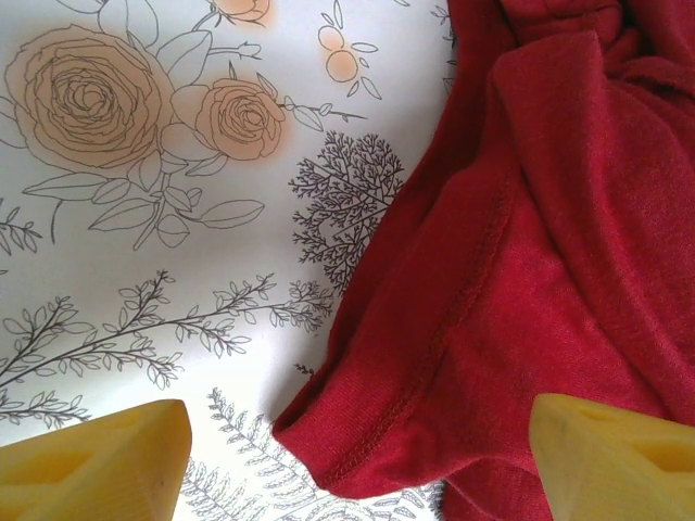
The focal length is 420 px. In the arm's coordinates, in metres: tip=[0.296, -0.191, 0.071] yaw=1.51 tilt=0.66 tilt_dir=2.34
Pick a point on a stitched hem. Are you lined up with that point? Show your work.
Stitched hem: pixel (434, 358)
Going straight down, the gripper lands at: (282, 367)
Gap right in the image: about 0.034 m
Gap up in the image: about 0.006 m
Image right, in the arm's axes = (cos(yaw), sin(yaw)) = (cos(1.51), sin(1.51)) = (0.061, 0.998)
Image up, in the arm's axes = (-sin(yaw), cos(yaw)) = (-0.998, 0.061)
Move = gap right * image right + gap up * image up = 0.034 * (0.061, 0.998) + 0.006 * (-0.998, 0.061) = (-0.004, 0.034) m
Target = tip + move = (0.296, -0.191) + (-0.004, 0.034) = (0.292, -0.157) m
Distance to move = sqrt((-0.004)^2 + 0.034^2) = 0.034 m
Lined up (within 0.02 m)? 0.034 >= 0.02, so no
